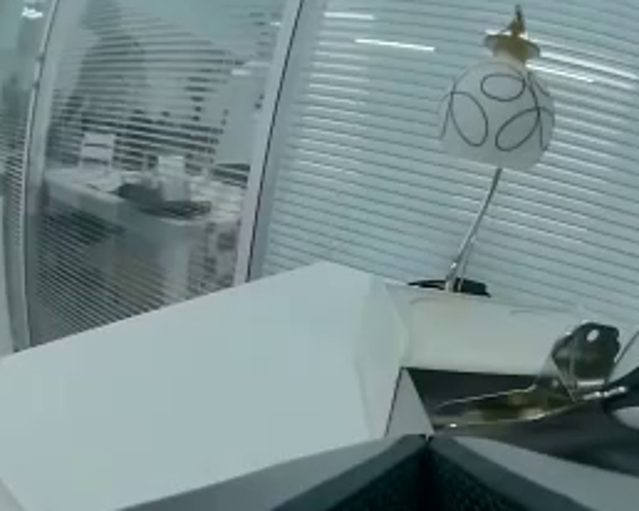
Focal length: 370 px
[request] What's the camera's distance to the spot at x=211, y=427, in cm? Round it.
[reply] Approx. 24 centimeters.
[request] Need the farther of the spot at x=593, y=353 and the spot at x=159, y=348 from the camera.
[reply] The spot at x=159, y=348.
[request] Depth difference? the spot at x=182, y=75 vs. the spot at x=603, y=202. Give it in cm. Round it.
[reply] Approx. 40 centimeters.
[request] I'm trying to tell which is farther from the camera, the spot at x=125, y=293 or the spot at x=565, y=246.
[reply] The spot at x=125, y=293.
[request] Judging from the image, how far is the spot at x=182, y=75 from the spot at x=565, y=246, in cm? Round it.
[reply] Approx. 94 centimeters.
